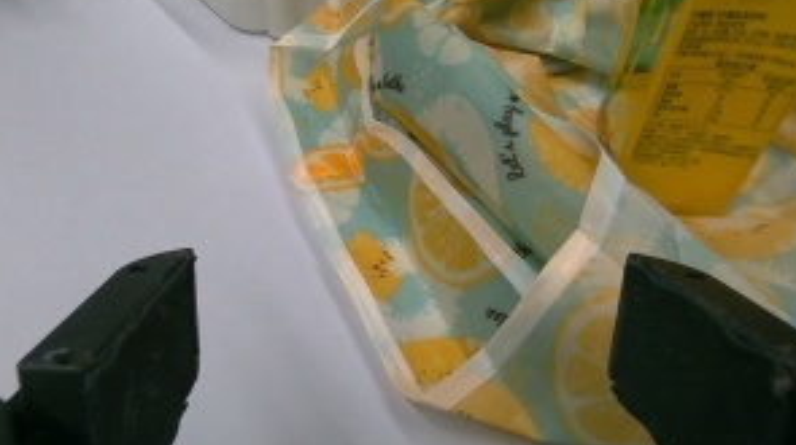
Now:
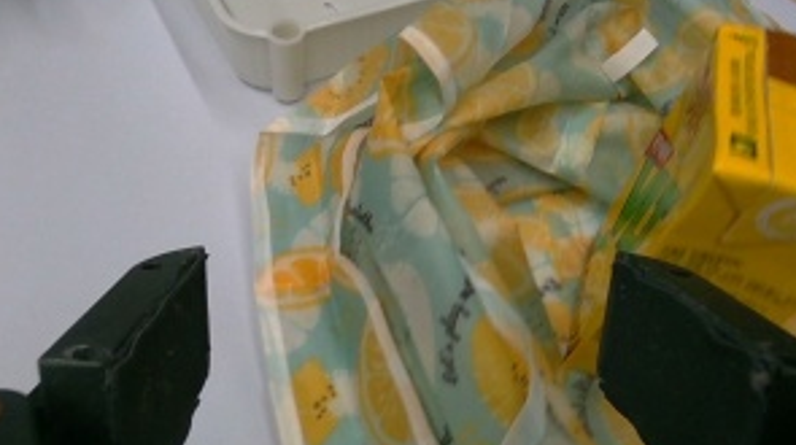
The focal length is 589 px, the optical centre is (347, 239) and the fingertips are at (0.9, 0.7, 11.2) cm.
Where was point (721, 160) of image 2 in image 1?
out of view
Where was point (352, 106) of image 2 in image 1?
[353, 16]
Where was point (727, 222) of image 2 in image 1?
out of view
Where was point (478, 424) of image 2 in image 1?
[555, 204]
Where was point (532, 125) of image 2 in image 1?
[523, 16]
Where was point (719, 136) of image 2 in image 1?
out of view
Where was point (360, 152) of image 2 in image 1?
[372, 40]
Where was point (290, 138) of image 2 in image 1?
[296, 56]
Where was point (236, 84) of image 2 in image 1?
[230, 33]
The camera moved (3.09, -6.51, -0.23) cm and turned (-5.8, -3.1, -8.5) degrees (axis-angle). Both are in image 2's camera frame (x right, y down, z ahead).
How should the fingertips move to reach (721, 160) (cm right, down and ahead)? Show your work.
Match in image 1: out of view, so can't triangulate
Depth ≈ 13.0 cm
Right of the camera ≈ 8.4 cm
Down from the camera ≈ -1.8 cm
Offset = (right, down, depth) - fingertips = (8.4, -1.8, 13.0) - (0.9, 0.7, 11.2) = (7.5, -2.5, 1.8) cm
Would the fingertips close on that exact spot? no
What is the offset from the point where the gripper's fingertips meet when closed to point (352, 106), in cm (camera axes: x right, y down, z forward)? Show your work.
Match in image 1: (353, 16)
Lens distortion: small
With the camera's turn undone = (353, 16) rotated by (5.8, 3.1, 8.5) degrees = (425, -50)
Parallax in y = -50 - 106 = -156 px
Pixels from centre = -50 - 239 = -289 px
Depth = (focal length · move down - pixels from centre · move ahead) / parallax = (589 · (-6.51) - (-289) · (-0.23)) / (-156) = (-3834.39 - 66.47) / (-156) = -3900.86 / (-156) = 25.0 cm
Right of the camera = (x - centre x) · depth / focal length = (352 - 347) · 25.0 / 589 = 0.2 cm
Down from the camera = (y - centre y) · depth / focal length = (106 - 239) · 25.0 / 589 = -5.6 cm
Offset = (right, down, depth) - fingertips = (0.2, -5.6, 25.0) - (0.9, 0.7, 11.2) = (-0.7, -6.3, 13.8) cm
Would the fingertips close on that exact spot? no
